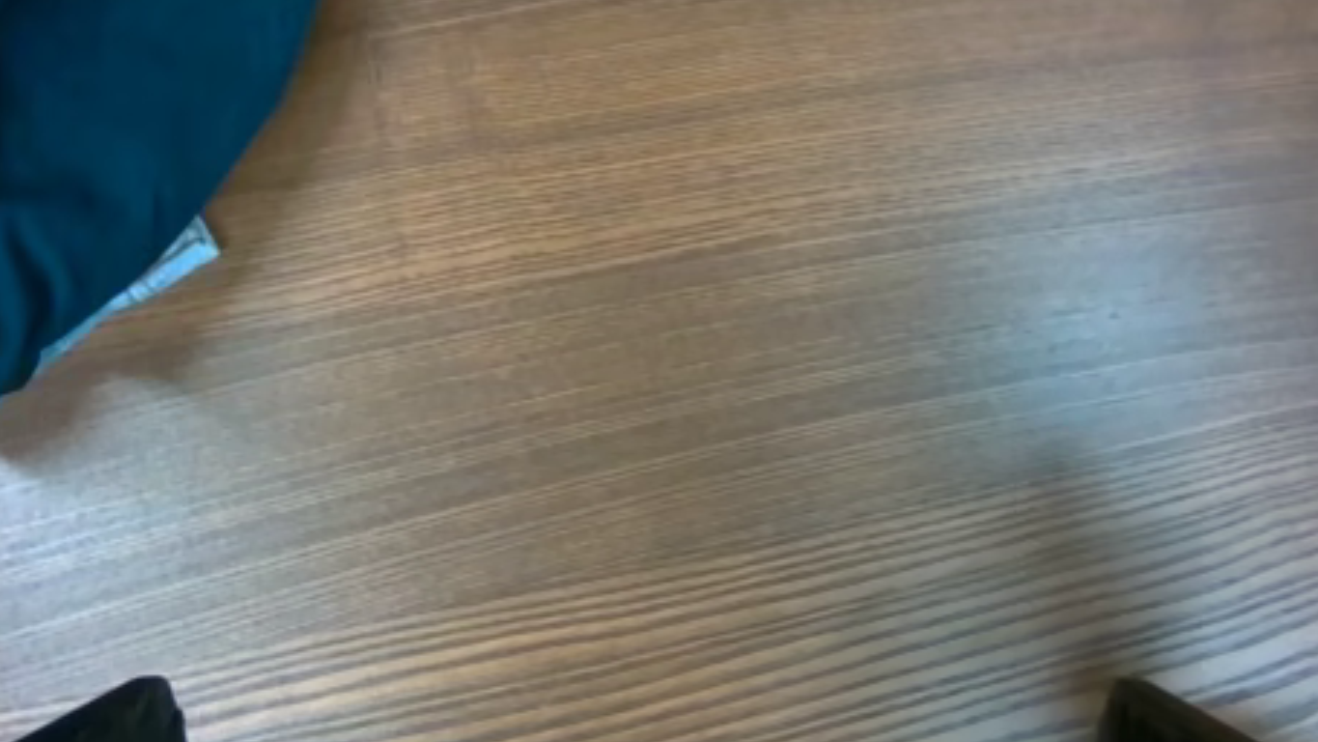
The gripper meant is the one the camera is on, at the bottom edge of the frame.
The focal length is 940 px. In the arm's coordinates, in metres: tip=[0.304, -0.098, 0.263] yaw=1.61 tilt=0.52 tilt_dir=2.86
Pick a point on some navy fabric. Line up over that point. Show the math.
Navy fabric: at (13, 33)
Spot straight below the gripper: (518, 507)
Error right in the image ≈ -0.146 m
Error up in the image ≈ 0.139 m
Image right, in the arm's axes = (cos(yaw), sin(yaw)) = (cos(1.61), sin(1.61)) = (-0.039, 0.999)
Image up, in the arm's axes = (-sin(yaw), cos(yaw)) = (-0.999, -0.039)
Move = error right · image right + error up · image up = -0.146 · (-0.039, 0.999) + 0.139 · (-0.999, -0.039) = (-0.133, -0.151) m
Target = tip + move = (0.304, -0.098) + (-0.133, -0.151) = (0.171, -0.249) m
Length of the move = √((-0.133)² + (-0.151)²) = 0.201 m
Already lined up (within 0.02 m)? 0.201 ≥ 0.02, so no
